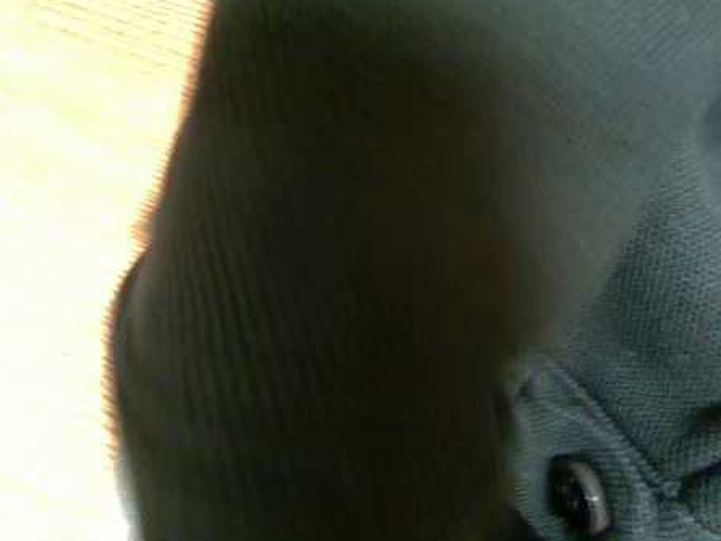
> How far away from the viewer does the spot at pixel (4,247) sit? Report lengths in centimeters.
27.7 cm
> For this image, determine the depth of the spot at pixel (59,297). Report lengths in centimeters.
26.5 cm
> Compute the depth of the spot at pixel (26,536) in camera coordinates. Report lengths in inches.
9.1 in
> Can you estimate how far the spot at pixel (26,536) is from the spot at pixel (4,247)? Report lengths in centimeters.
14.5 cm
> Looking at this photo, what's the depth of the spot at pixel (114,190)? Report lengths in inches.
11.1 in
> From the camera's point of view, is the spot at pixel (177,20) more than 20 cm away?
yes
